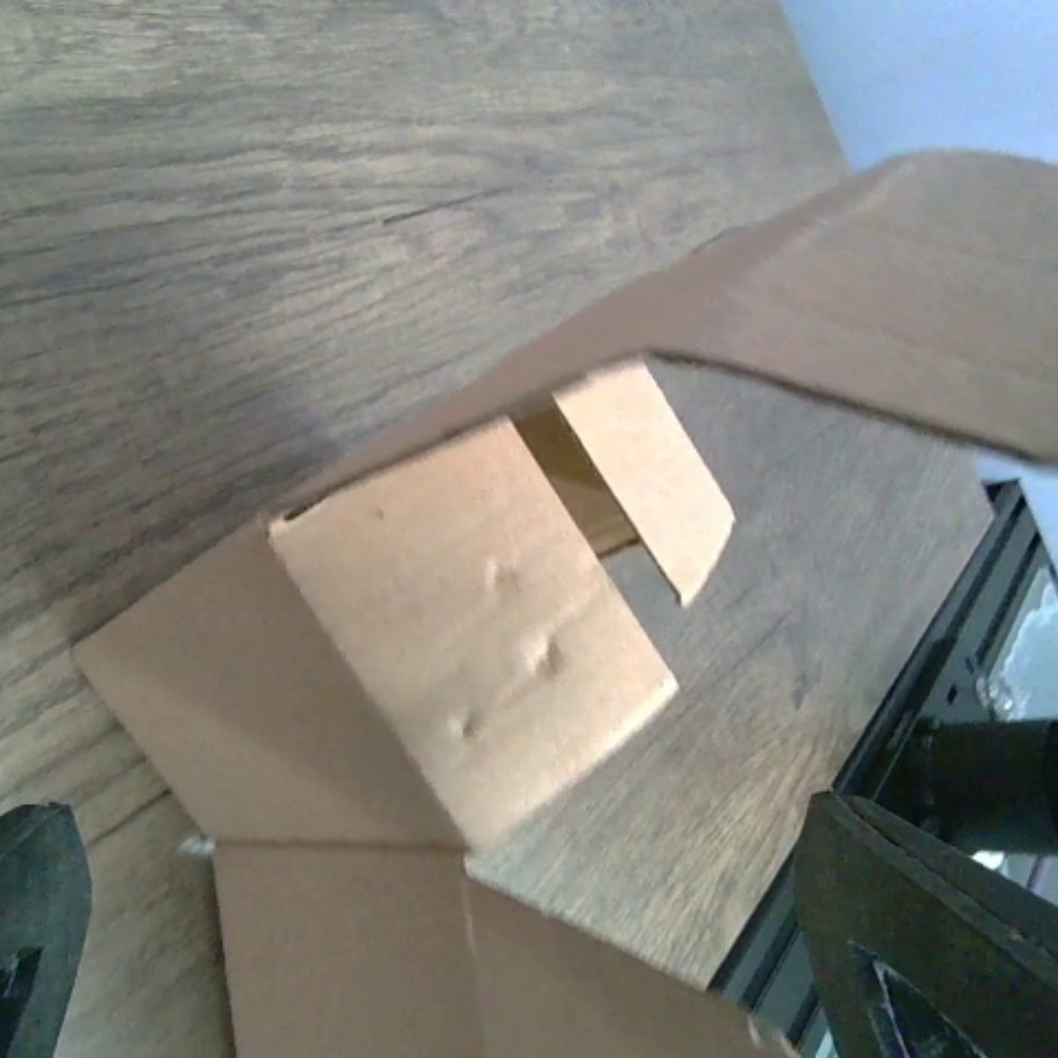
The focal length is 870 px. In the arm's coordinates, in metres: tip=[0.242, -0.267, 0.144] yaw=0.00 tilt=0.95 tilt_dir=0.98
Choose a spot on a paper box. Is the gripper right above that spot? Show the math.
Paper box: pixel (406, 655)
Where the gripper would land: (78, 828)
Offset right in the image ≈ 0.011 m
Offset up in the image ≈ 0.025 m
Image right, in the arm's axes = (cos(yaw), sin(yaw)) = (cos(0.00), sin(0.00)) = (1.000, 0.000)
Image up, in the arm's axes = (-sin(yaw), cos(yaw)) = (0.000, 1.000)
Move = offset right * image right + offset up * image up = 0.011 * (1.000, 0.000) + 0.025 * (0.000, 1.000) = (0.011, 0.025) m
Target = tip + move = (0.242, -0.267) + (0.011, 0.025) = (0.253, -0.242) m
Length of the move = sqrt(0.011^2 + 0.025^2) = 0.027 m
Lined up (within 0.02 m)? 0.027 >= 0.02, so no
